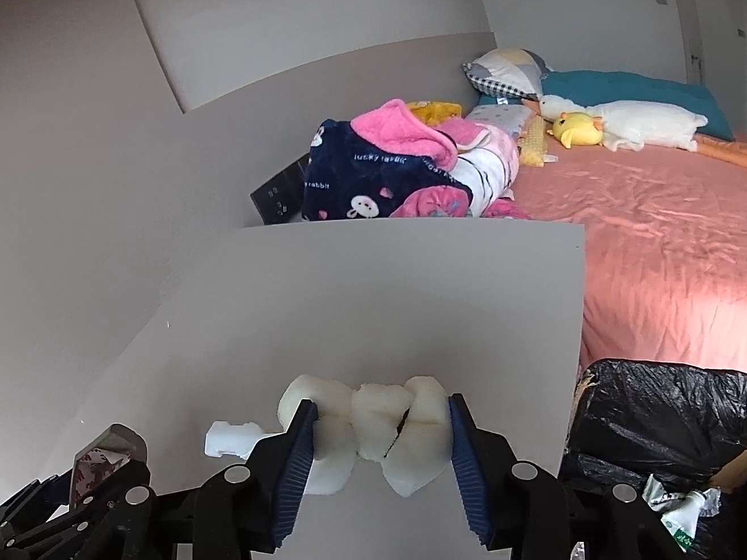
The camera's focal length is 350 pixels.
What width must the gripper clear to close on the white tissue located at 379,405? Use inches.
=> About 0.7 inches, judging by the image.
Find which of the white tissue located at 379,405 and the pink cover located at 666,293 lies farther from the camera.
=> the pink cover
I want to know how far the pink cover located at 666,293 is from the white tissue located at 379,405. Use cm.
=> Just about 72.4 centimeters.
